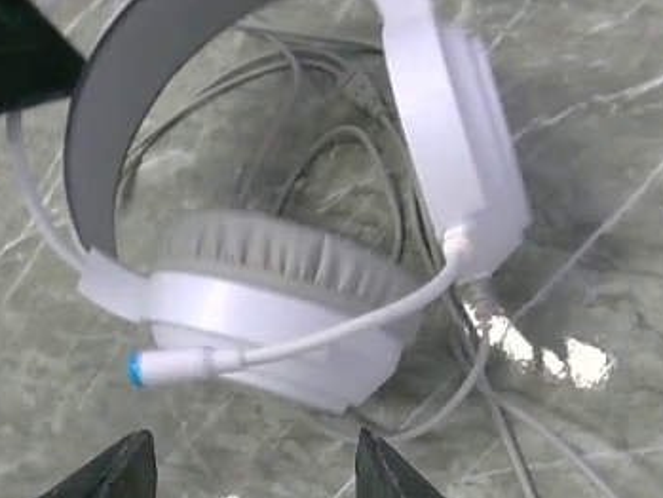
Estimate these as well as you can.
Give the along-axis distance from the fingertip plane to the white headset at x=278, y=305. [metres]
0.080 meters
What lateral offset do the fingertips have to make up to be aligned with the white headset at x=278, y=305 in metres?
0.005 meters to the right
